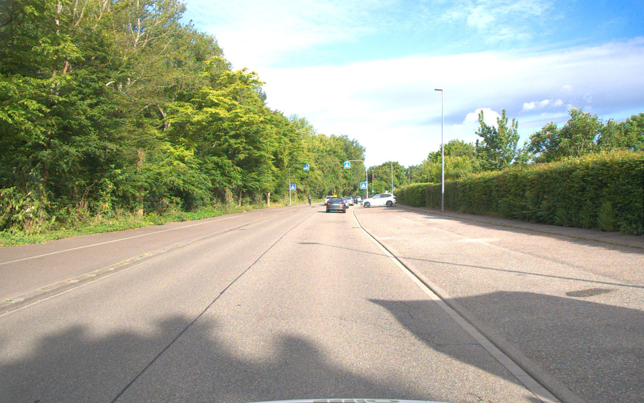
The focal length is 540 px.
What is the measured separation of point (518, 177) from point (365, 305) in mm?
19246

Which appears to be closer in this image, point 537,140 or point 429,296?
point 429,296

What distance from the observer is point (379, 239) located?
62.9ft

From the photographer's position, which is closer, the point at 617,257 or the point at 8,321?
the point at 8,321

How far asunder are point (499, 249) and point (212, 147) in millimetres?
33907

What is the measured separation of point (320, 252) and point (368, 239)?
4.68 metres

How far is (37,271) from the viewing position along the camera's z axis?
12.1 meters

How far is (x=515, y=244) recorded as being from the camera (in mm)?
14821

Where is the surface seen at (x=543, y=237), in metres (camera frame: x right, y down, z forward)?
(6.49, 1.12, 16.21)

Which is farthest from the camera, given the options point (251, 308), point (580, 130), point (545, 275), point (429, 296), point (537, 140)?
point (537, 140)

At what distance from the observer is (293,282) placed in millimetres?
10053

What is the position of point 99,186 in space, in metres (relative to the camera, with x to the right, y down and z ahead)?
(-11.13, -0.54, 26.44)

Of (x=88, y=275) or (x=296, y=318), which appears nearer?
(x=296, y=318)

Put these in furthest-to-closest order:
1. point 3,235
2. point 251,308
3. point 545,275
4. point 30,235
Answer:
point 30,235
point 3,235
point 545,275
point 251,308

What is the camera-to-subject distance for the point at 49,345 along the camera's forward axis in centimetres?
631

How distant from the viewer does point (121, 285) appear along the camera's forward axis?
1080 cm

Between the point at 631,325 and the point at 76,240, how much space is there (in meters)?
18.2

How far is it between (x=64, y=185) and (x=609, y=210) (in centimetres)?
2007

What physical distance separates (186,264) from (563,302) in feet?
30.3

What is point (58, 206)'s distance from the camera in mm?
22330

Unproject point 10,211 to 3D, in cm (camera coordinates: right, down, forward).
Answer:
(-1040, 43, 1780)

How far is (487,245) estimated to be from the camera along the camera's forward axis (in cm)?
1494

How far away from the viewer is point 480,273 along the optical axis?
10.2 meters
